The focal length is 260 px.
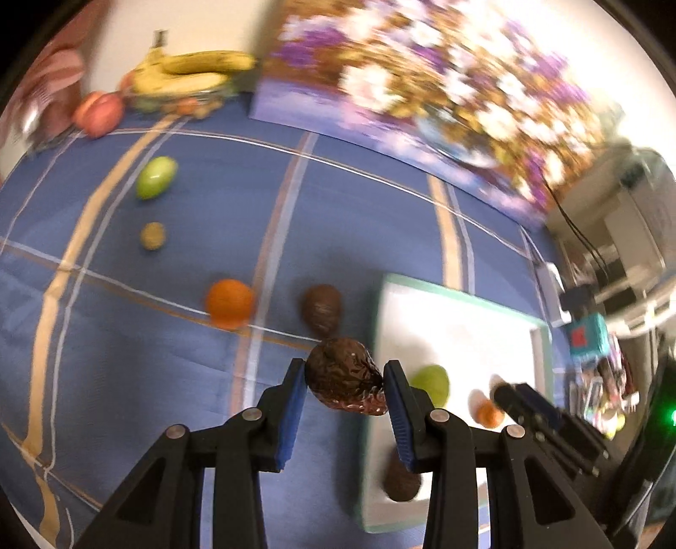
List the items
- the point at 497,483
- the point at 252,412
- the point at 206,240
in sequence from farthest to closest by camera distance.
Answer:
1. the point at 206,240
2. the point at 252,412
3. the point at 497,483

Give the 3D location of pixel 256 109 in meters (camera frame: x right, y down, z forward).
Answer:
(-0.121, -0.267, 0.284)

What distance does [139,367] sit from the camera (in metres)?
0.155

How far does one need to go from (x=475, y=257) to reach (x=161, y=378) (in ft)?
1.248

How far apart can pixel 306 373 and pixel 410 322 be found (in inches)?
6.22

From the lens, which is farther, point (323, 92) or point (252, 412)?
point (323, 92)

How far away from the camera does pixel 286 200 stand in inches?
9.99

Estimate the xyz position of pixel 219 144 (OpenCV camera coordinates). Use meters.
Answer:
(-0.153, -0.190, 0.256)

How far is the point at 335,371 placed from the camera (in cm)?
10.9

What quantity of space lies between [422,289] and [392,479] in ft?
0.581

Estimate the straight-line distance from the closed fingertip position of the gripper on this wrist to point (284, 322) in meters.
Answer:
0.095

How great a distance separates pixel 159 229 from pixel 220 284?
0.090m

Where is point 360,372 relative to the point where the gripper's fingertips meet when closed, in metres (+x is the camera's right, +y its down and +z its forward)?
(0.008, -0.001, -0.019)

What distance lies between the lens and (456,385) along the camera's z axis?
0.241 m

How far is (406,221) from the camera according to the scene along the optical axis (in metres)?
0.298

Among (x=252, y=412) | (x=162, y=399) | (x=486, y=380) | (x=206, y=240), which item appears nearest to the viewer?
(x=252, y=412)

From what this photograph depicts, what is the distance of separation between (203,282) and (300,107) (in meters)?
0.272

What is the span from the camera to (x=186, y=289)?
7.55 inches

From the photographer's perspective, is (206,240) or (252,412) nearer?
(252,412)

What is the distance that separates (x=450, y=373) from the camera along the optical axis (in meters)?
0.244

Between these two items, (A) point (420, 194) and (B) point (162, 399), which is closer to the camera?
(B) point (162, 399)

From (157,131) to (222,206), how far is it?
0.645 ft

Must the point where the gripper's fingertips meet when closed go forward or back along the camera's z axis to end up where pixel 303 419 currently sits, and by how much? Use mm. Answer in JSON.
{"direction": "forward", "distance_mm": 57}

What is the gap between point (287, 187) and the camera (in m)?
0.261

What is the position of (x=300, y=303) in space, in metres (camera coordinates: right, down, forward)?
(-0.036, 0.006, 0.222)

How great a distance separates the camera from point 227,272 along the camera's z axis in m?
0.209

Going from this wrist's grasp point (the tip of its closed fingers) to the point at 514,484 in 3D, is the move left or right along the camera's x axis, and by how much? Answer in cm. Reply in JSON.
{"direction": "right", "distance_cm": 4.5}
